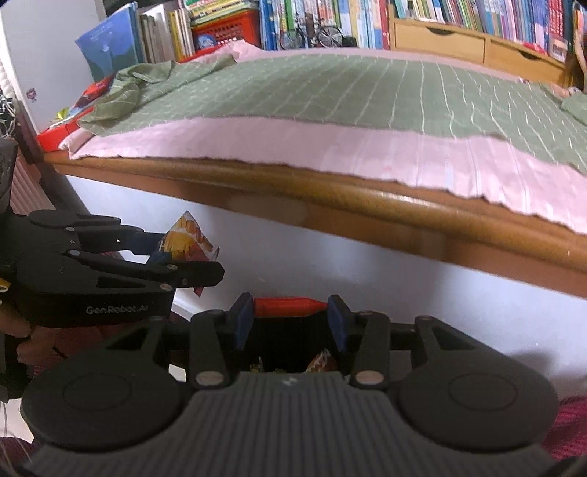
- Camera-to-point <71, 298> range (millimetres)? A rough figure will do.
- 88 millimeters
- What is the depth value of point <431, 258> (millimetres)? A rough figure will do.
- 200 millimeters
- What distance is point <183, 269> from the camera at (millimetres)? A rough figure will do.
- 166 millimeters
- If I'm looking through this camera, how far away is point <366, 203> (millimetres)? A rough figure will do.
- 175 millimeters
- What's the camera depth reading for point <90, 120> (millimetres)? A rough figure will do.
- 327 millimeters
- What's the depth of point <58, 259> in this frame (millimetres)? A rough figure will do.
- 108 millimeters
- Work out how far point <183, 269> is from point <431, 258>. (Unit: millimetres) A rough figure will do.
- 186 millimeters
